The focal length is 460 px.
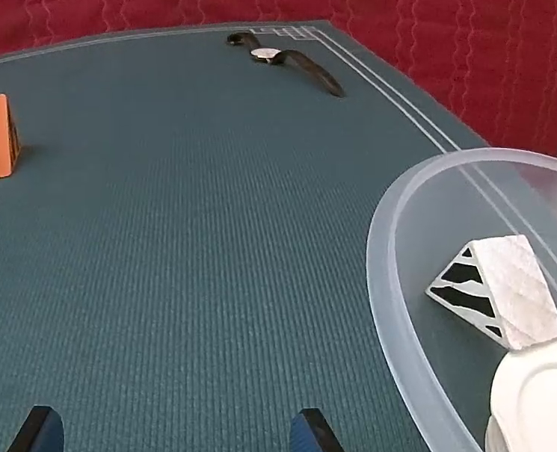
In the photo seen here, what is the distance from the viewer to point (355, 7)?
0.581 metres

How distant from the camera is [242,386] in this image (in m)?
0.146

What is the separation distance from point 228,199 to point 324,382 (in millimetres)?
114

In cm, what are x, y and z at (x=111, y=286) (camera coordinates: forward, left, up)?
(17.9, 6.8, -2.4)

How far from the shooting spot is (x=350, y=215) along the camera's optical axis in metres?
0.228

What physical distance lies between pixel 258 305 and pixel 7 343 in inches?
3.91

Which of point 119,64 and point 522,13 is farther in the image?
point 522,13

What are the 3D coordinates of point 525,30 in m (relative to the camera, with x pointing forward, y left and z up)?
(0.630, -0.417, 0.325)

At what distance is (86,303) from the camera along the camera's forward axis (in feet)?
0.559

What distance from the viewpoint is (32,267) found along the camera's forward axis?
18.6 cm

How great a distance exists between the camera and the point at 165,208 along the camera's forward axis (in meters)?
0.224

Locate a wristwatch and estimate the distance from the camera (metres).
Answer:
(285, 57), 0.405 metres

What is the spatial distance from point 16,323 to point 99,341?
0.126 feet

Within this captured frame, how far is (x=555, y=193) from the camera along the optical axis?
0.233m

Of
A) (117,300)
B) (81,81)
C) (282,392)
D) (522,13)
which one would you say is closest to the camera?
(282,392)

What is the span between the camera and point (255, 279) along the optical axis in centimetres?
18.7

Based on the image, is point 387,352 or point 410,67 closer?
point 387,352

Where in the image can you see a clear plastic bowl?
[413,267]

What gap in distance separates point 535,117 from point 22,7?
0.814 m
